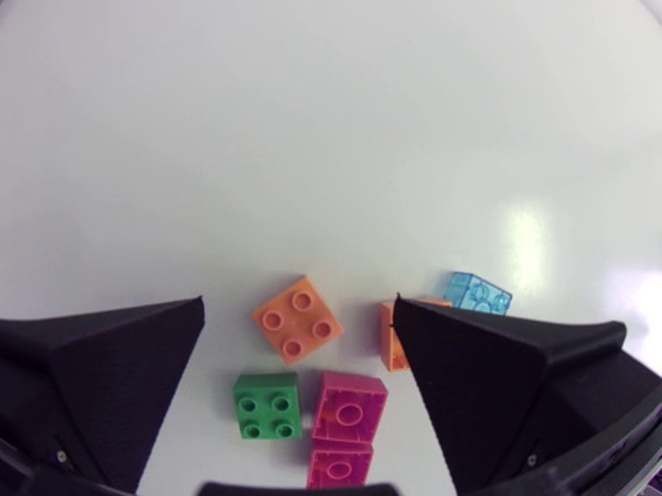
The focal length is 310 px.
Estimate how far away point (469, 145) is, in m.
0.16
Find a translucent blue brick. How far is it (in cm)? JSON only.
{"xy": [479, 292], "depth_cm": 13.4}
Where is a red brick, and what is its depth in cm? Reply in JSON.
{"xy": [349, 405], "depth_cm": 13.4}
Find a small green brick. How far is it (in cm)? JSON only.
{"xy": [269, 407], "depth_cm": 13.3}
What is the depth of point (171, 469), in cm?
14.9
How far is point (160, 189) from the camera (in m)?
0.17
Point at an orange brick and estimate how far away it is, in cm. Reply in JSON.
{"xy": [297, 317], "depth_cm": 13.9}
